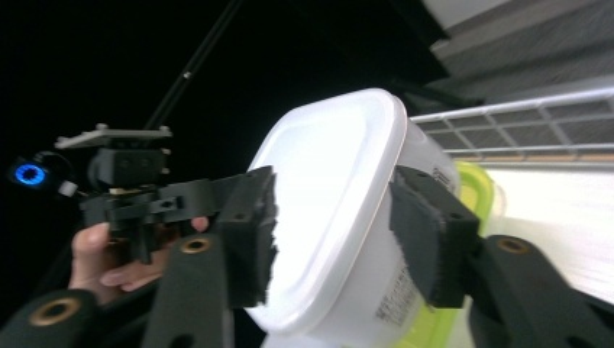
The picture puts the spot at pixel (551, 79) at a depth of 1193 mm.
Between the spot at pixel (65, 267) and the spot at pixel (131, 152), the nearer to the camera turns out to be the spot at pixel (131, 152).
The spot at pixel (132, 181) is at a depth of 258 mm.
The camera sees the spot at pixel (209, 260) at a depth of 64 mm.
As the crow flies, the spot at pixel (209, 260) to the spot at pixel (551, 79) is 1526 mm.
